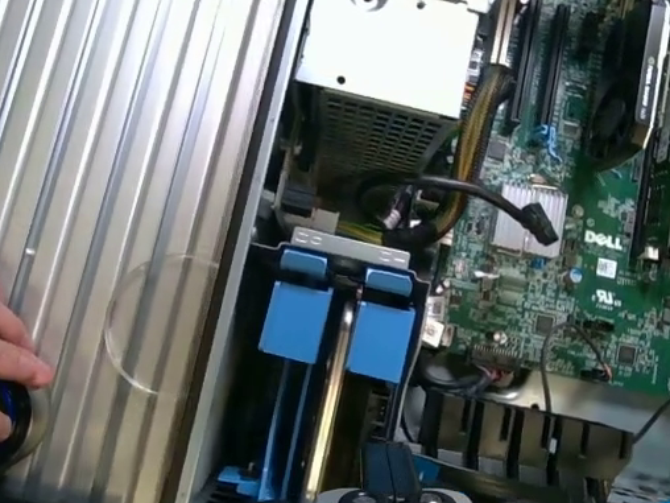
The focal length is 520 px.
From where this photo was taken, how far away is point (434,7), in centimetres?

19.9 cm

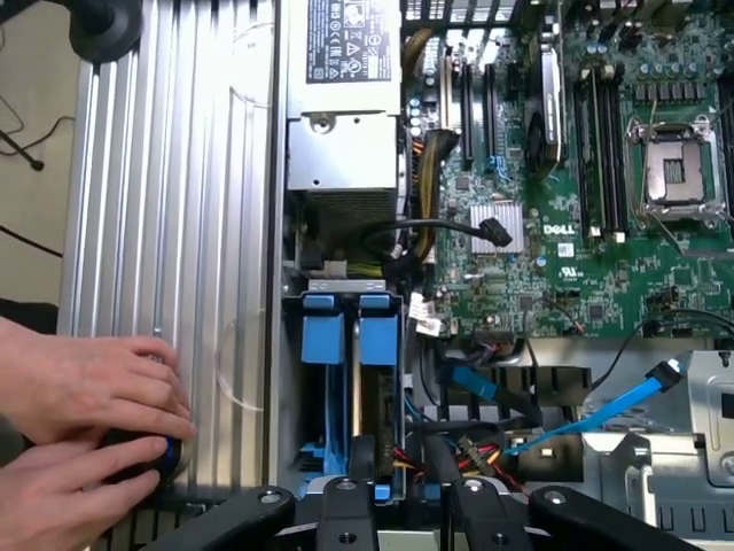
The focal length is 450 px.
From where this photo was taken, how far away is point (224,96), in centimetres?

46.1 cm

